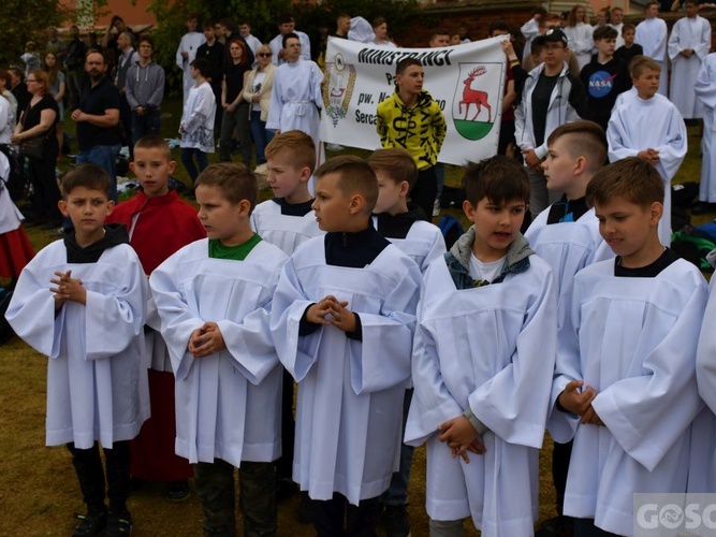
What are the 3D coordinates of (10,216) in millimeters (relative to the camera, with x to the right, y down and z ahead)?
(-3472, -520, 8728)

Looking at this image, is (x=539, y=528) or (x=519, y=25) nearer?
(x=539, y=528)

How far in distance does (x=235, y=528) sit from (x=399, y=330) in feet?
4.37

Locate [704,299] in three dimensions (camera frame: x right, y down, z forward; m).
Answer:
(1.20, 0.11, 3.01)

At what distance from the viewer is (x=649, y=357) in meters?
2.98

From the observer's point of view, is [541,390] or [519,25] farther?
[519,25]

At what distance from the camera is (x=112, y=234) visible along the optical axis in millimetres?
4077

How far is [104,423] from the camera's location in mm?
3978

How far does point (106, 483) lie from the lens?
15.6ft

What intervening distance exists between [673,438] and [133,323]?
2355mm

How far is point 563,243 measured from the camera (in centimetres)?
384

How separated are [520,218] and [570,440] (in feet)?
3.24

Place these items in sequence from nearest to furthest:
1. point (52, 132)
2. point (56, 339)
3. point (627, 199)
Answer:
point (627, 199), point (56, 339), point (52, 132)

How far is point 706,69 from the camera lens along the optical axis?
36.4 ft

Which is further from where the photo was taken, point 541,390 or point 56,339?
point 56,339

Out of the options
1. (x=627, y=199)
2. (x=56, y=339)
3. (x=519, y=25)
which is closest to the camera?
(x=627, y=199)

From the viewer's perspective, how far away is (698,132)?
15.4m

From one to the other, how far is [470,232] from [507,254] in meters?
0.21

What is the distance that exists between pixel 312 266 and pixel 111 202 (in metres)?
1.19

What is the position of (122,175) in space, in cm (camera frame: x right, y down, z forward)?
(-363, -143, 1350)

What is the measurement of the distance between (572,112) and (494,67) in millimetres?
1482

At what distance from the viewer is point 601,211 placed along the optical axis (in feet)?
10.4

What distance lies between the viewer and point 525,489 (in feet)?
10.5
